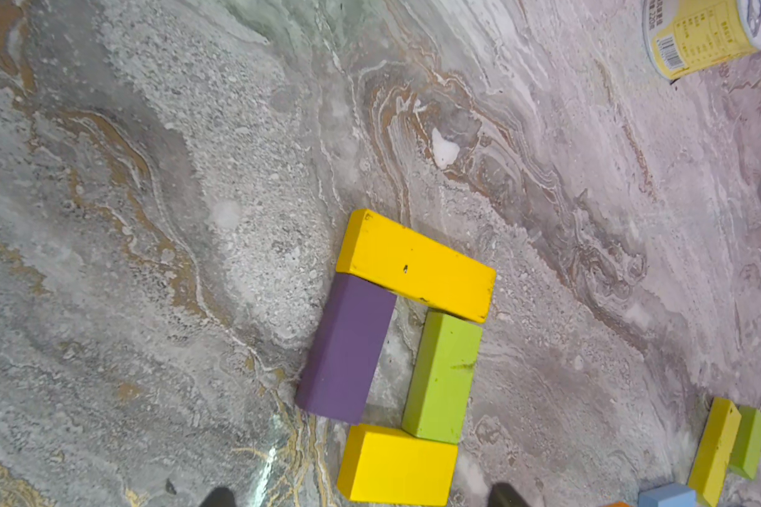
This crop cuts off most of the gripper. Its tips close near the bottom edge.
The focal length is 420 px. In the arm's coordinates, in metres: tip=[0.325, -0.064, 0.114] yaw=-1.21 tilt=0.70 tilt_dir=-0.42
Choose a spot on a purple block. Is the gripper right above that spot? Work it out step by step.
Purple block: at (349, 341)
Where the gripper would land: (243, 392)
Error right in the image ≈ 0.043 m
Error up in the image ≈ 0.019 m
Image right, in the arm's axes = (cos(yaw), sin(yaw)) = (cos(-1.21), sin(-1.21)) = (0.353, -0.936)
Image up, in the arm's axes = (-sin(yaw), cos(yaw)) = (0.936, 0.353)
Move = error right * image right + error up * image up = 0.043 * (0.353, -0.936) + 0.019 * (0.936, 0.353) = (0.033, -0.034) m
New position = tip + move = (0.325, -0.064) + (0.033, -0.034) = (0.358, -0.098) m
Distance to move = sqrt(0.033^2 + (-0.034)^2) = 0.047 m
Lined up (within 0.02 m)? 0.047 >= 0.02, so no
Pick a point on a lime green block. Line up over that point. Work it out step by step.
Lime green block: at (440, 383)
Where the gripper would land: (243, 392)
Error right in the image ≈ 0.097 m
Error up in the image ≈ -0.006 m, ignoring height (the point only appears above the landing spot because of the viewpoint)
Image right, in the arm's axes = (cos(yaw), sin(yaw)) = (cos(-1.21), sin(-1.21)) = (0.353, -0.936)
Image up, in the arm's axes = (-sin(yaw), cos(yaw)) = (0.936, 0.353)
Move = error right * image right + error up * image up = 0.097 * (0.353, -0.936) + (-0.006) * (0.936, 0.353) = (0.029, -0.093) m
New position = tip + move = (0.325, -0.064) + (0.029, -0.093) = (0.354, -0.157) m
Distance to move = sqrt(0.029^2 + (-0.093)^2) = 0.097 m
Already lined up (within 0.02 m)? 0.097 >= 0.02, so no
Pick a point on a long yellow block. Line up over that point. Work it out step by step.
Long yellow block: at (387, 254)
Where the gripper would land: (243, 392)
Error right in the image ≈ 0.063 m
Error up in the image ≈ 0.056 m
Image right, in the arm's axes = (cos(yaw), sin(yaw)) = (cos(-1.21), sin(-1.21)) = (0.353, -0.936)
Image up, in the arm's axes = (-sin(yaw), cos(yaw)) = (0.936, 0.353)
Move = error right * image right + error up * image up = 0.063 * (0.353, -0.936) + 0.056 * (0.936, 0.353) = (0.075, -0.039) m
New position = tip + move = (0.325, -0.064) + (0.075, -0.039) = (0.400, -0.103) m
Distance to move = sqrt(0.075^2 + (-0.039)^2) = 0.085 m
Already lined up (within 0.02 m)? 0.085 >= 0.02, so no
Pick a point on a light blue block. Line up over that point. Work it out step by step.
Light blue block: at (666, 502)
Where the gripper would land: (243, 392)
Error right in the image ≈ 0.326 m
Error up in the image ≈ -0.124 m
Image right, in the arm's axes = (cos(yaw), sin(yaw)) = (cos(-1.21), sin(-1.21)) = (0.353, -0.936)
Image up, in the arm's axes = (-sin(yaw), cos(yaw)) = (0.936, 0.353)
Move = error right * image right + error up * image up = 0.326 * (0.353, -0.936) + (-0.124) * (0.936, 0.353) = (-0.001, -0.349) m
New position = tip + move = (0.325, -0.064) + (-0.001, -0.349) = (0.324, -0.413) m
Distance to move = sqrt((-0.001)^2 + (-0.349)^2) = 0.349 m
Already lined up (within 0.02 m)? 0.349 >= 0.02, so no
